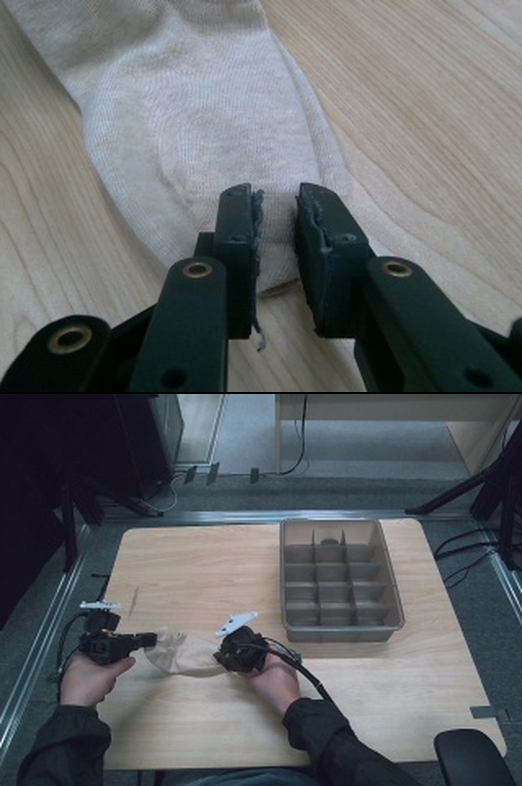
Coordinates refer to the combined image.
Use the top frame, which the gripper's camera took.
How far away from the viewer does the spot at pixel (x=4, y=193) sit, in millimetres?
131
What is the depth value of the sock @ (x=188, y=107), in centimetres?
12.2
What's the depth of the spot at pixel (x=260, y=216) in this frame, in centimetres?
9.2
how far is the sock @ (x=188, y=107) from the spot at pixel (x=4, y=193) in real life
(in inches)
3.1
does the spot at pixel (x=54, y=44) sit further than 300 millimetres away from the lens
no
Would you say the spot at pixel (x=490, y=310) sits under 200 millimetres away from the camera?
yes
